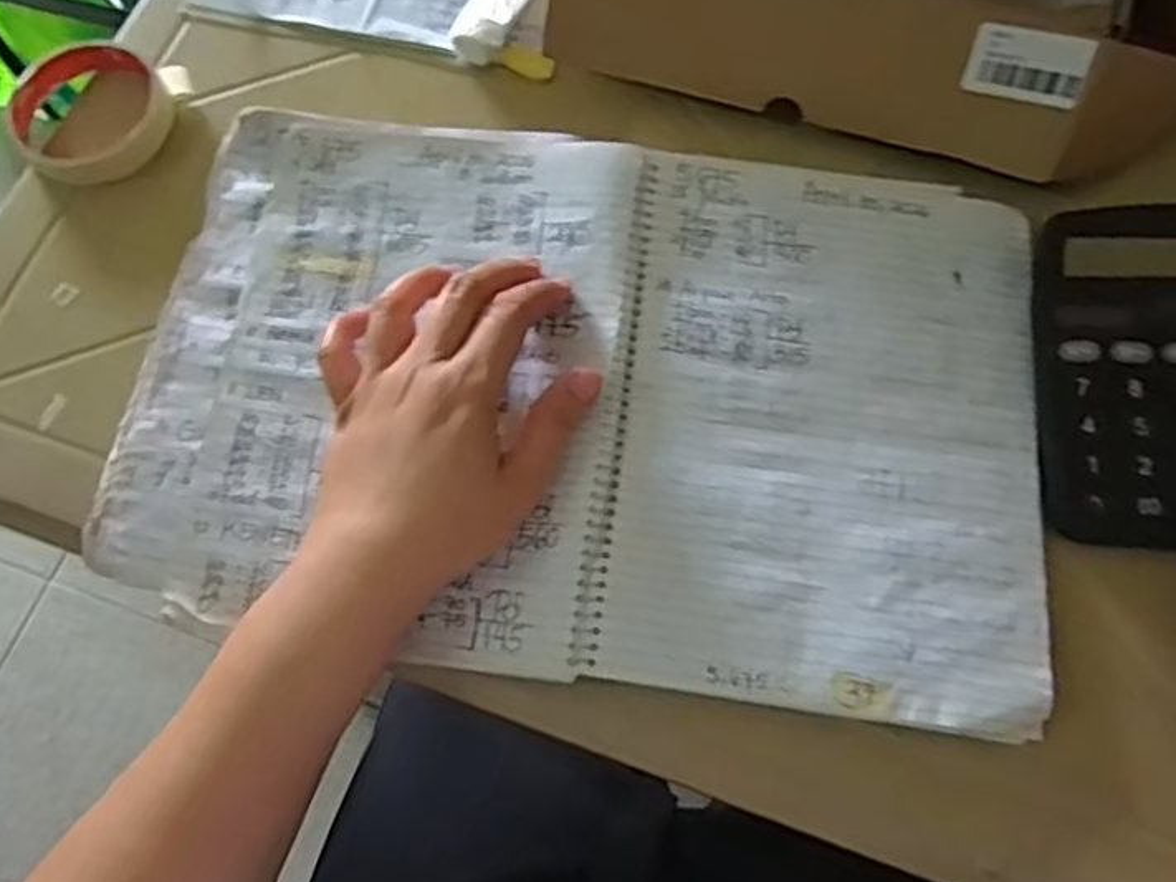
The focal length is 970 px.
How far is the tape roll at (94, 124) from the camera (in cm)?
50.8
